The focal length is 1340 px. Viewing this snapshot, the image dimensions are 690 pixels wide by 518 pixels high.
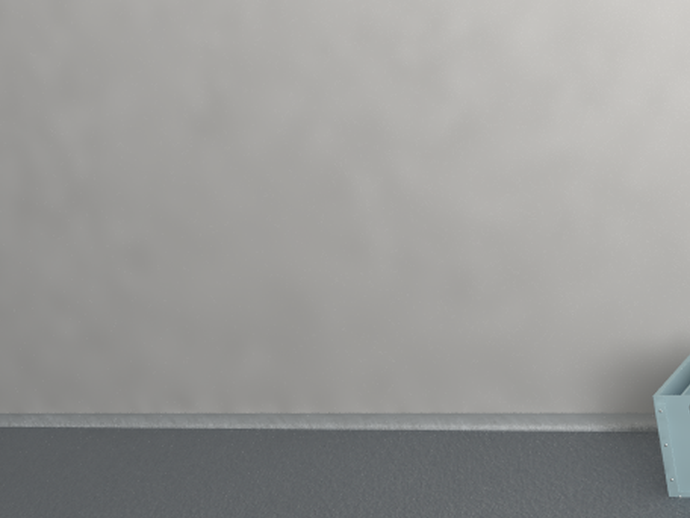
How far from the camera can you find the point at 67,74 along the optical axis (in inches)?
132

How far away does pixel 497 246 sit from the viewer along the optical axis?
2890 mm

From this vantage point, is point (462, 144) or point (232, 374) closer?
point (462, 144)

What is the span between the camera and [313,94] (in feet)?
9.88

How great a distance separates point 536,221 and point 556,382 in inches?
14.0

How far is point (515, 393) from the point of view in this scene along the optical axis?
2.96 meters

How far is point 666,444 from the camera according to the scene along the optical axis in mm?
2441

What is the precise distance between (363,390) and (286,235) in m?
0.41

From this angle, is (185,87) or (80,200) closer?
(185,87)

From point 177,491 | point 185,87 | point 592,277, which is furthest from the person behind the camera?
point 185,87

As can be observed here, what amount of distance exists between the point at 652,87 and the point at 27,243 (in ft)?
5.76

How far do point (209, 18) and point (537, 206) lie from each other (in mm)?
885

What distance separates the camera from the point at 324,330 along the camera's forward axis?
3.17 metres

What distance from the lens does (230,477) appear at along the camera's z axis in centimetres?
300

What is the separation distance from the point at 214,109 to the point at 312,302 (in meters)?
0.51

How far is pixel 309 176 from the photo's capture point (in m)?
3.08

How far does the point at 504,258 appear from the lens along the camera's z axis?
289cm

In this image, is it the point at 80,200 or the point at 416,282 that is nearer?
the point at 416,282

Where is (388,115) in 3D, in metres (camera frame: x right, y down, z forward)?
(0.09, -0.31, 2.94)

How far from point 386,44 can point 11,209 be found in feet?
4.10

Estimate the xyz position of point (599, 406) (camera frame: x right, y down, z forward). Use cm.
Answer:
(54, 31, 287)

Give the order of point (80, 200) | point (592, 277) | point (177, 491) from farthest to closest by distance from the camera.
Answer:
point (80, 200) → point (177, 491) → point (592, 277)

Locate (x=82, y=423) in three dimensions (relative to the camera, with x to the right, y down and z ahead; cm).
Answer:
(-72, 45, 363)
